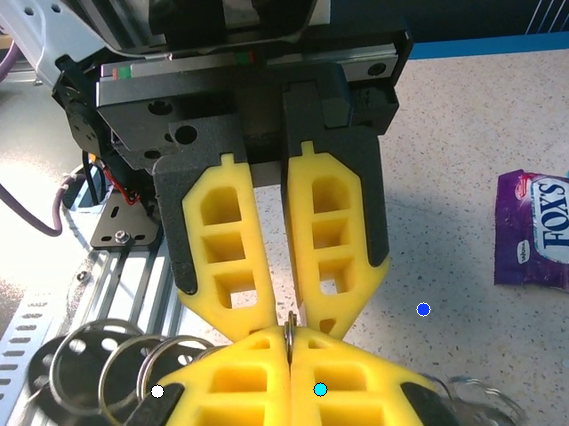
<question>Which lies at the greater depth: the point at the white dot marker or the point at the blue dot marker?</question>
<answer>point at the blue dot marker</answer>
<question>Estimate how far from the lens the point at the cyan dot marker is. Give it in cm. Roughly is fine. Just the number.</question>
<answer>7</answer>
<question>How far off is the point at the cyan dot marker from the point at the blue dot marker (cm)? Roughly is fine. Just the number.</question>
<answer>24</answer>
